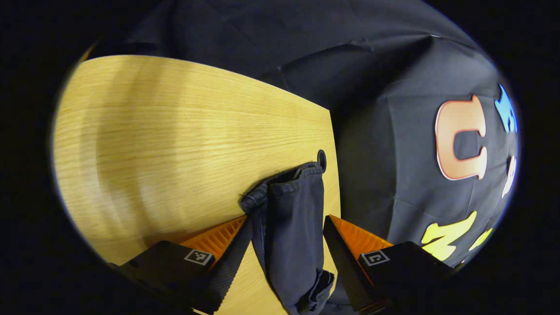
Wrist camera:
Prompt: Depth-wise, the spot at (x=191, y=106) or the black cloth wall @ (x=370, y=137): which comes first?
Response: The spot at (x=191, y=106), I think.

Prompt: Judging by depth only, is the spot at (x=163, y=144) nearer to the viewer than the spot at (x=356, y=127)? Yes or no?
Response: yes

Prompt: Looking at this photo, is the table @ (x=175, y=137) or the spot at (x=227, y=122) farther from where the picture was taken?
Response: The spot at (x=227, y=122) is farther.

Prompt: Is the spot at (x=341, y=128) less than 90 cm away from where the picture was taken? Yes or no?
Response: yes

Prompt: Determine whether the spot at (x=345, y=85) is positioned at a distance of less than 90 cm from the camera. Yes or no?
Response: yes

